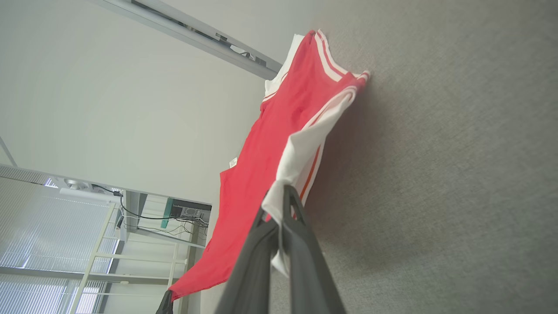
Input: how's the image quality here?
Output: it's a bit hazy and soft, with washed-out contrast.
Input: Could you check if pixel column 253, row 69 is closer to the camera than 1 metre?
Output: yes
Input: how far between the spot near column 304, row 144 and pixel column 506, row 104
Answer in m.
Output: 0.10 metres
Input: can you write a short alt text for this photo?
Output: a dark gripper reaches toward a red and white garment lying on a grey surface.
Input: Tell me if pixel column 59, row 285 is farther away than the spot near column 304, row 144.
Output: yes
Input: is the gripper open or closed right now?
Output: closed, or very nearly
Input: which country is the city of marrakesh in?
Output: morocco
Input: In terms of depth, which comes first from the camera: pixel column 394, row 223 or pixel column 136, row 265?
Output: pixel column 394, row 223
